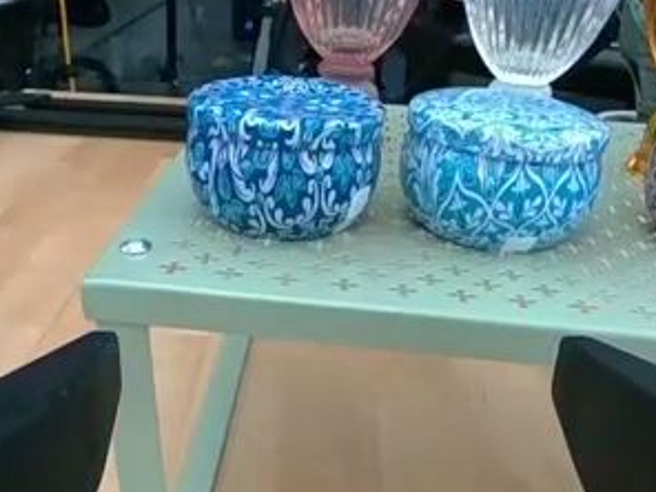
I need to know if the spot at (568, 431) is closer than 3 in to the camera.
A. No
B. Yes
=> A
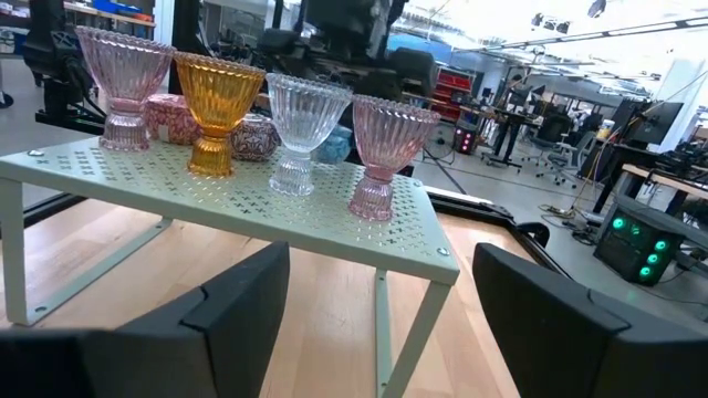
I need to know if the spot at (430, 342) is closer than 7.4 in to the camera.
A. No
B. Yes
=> A
